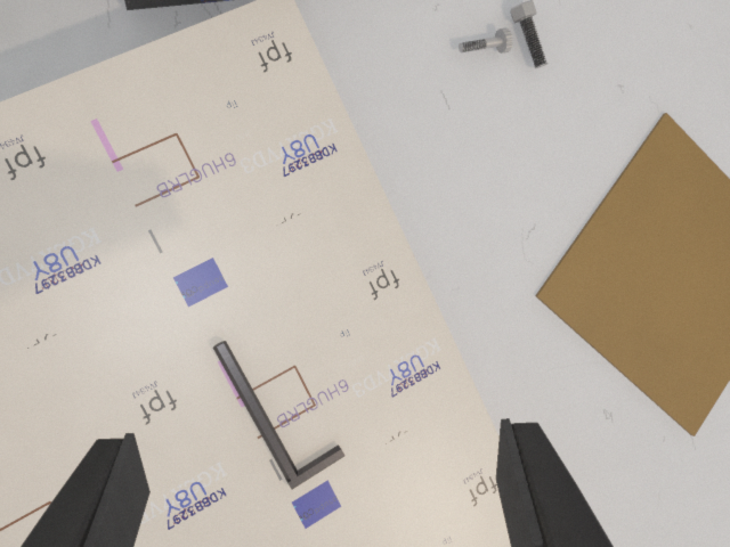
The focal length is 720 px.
Determine the lateral and vertical displacement of the end effector required to align it with the bolt at [491, 42] in the gripper's own frame.
Answer: right: 62 millimetres, up: 29 millimetres
Which is closer to your fingertips, the book at [252, 254] or the bolt at [529, 31]?
Answer: the book
to reach point [311, 86] the gripper should move how much each direction in its frame
Answer: left: 7 millimetres, up: 28 millimetres, forward: 138 millimetres
Vertically, in the gripper's view, how far is point [663, 76] from the jaws' center line?
Answer: up: 8 millimetres
left or right for the hex key at [267, 426]
Answer: left
